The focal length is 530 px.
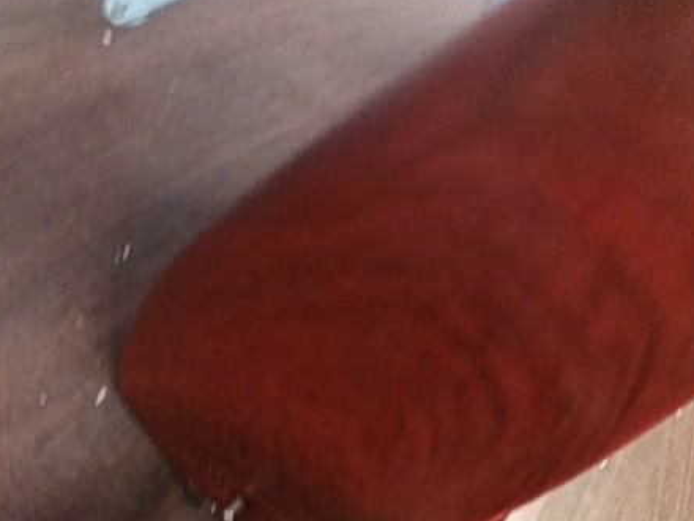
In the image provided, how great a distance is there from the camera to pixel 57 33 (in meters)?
0.198

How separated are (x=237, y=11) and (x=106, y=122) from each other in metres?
0.112

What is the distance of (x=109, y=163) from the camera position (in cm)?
17.8

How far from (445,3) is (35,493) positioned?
407 mm

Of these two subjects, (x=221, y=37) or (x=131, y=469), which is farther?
(x=221, y=37)

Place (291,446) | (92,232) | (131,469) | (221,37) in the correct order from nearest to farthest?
(291,446) → (131,469) → (92,232) → (221,37)

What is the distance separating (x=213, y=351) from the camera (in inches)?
3.92

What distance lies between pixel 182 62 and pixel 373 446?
196 millimetres

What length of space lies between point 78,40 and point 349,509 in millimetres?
215

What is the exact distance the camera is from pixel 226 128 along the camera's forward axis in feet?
0.691

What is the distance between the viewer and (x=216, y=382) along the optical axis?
0.104 m

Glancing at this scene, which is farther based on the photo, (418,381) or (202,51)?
(202,51)

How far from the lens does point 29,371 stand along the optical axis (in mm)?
131

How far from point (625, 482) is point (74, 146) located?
27.4 cm

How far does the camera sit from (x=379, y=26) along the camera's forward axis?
1.024 feet

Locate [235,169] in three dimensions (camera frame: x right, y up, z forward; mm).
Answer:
(-43, 35, 202)

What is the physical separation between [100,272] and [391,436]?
11.5 cm

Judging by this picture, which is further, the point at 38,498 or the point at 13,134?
the point at 13,134

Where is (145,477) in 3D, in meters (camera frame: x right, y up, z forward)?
(-0.056, -0.059, 0.131)

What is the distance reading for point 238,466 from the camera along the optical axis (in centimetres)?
11.6

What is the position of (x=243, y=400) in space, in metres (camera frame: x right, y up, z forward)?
(-0.020, -0.027, 0.101)

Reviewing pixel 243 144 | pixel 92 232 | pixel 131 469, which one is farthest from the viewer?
pixel 243 144

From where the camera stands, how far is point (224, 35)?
24.3cm
